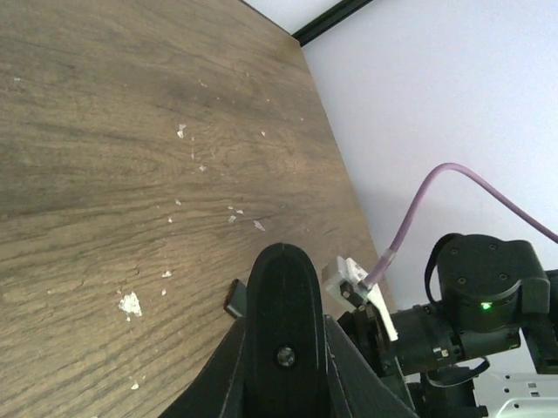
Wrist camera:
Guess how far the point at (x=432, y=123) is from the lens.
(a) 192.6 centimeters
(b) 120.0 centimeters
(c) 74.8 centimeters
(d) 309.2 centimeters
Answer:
c
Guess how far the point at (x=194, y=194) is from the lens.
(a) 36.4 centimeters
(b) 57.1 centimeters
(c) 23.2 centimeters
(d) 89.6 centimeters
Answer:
a
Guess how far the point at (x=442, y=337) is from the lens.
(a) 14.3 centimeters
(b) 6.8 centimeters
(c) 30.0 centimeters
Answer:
c
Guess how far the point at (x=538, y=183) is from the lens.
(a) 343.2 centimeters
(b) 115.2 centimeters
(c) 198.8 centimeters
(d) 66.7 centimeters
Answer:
d
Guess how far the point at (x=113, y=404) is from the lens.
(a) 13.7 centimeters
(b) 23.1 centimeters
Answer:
b
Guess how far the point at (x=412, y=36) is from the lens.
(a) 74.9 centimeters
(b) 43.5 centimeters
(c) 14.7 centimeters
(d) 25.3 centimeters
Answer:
a
